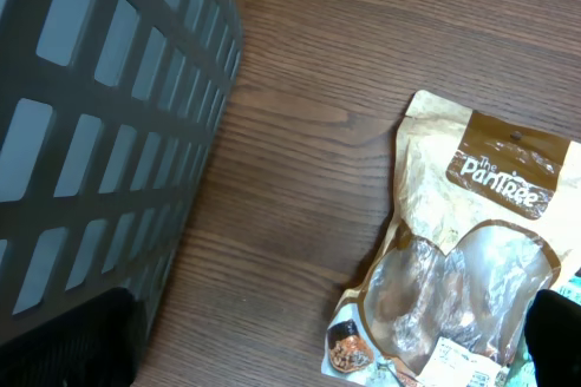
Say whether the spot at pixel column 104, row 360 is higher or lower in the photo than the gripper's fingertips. lower
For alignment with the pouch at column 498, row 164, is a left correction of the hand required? no
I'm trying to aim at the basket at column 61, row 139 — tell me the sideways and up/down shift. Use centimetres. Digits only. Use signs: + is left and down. (+8.3, -2.9)
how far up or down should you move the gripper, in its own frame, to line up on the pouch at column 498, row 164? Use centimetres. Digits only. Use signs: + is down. +4.1
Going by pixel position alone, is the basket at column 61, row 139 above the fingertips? yes
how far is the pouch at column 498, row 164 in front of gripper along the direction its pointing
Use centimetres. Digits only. 18.3
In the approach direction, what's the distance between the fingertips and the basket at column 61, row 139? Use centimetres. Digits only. 4.4
